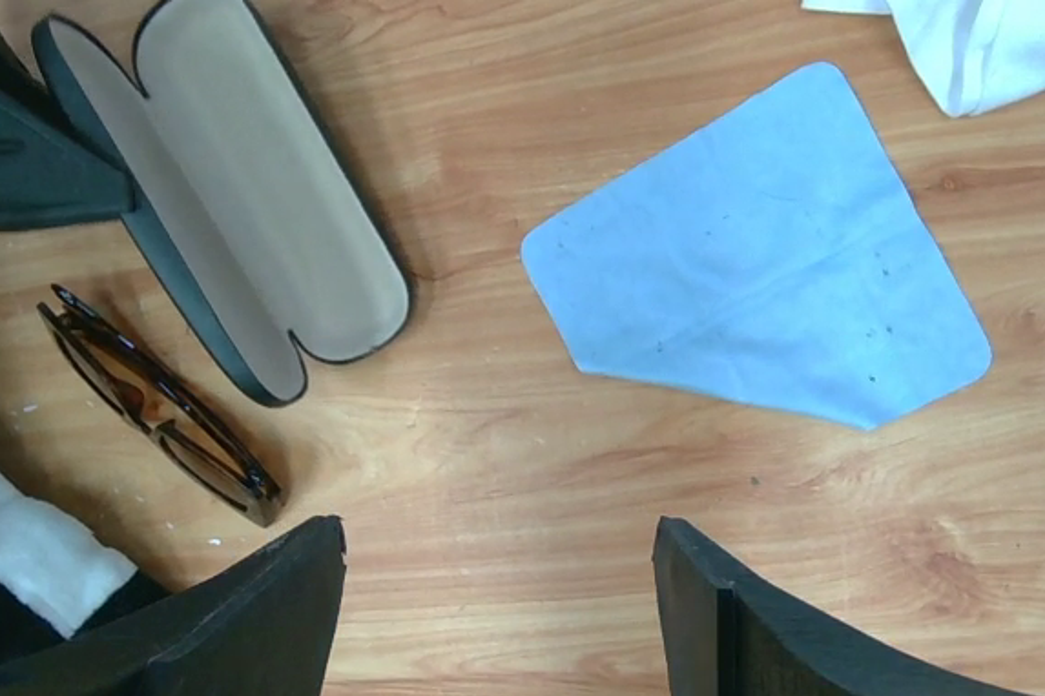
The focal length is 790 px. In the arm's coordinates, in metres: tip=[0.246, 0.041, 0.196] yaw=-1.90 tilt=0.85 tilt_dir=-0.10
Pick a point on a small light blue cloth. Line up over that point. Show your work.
Small light blue cloth: pixel (741, 274)
Spot straight below the gripper: (626, 461)
Gap right in the image ~ 0.045 m
Gap up in the image ~ 0.075 m
Image right, in the arm's axes = (cos(yaw), sin(yaw)) = (cos(-1.90), sin(-1.90)) = (-0.323, -0.946)
Image up, in the arm's axes = (-sin(yaw), cos(yaw)) = (0.946, -0.323)
Move = gap right * image right + gap up * image up = 0.045 * (-0.323, -0.946) + 0.075 * (0.946, -0.323) = (0.056, -0.067) m
Goal = tip + move = (0.246, 0.041) + (0.056, -0.067) = (0.302, -0.026) m
Distance to move = sqrt(0.056**2 + (-0.067)**2) = 0.087 m
Lined up before moving (within 0.02 m)? 0.087 >= 0.02, so no
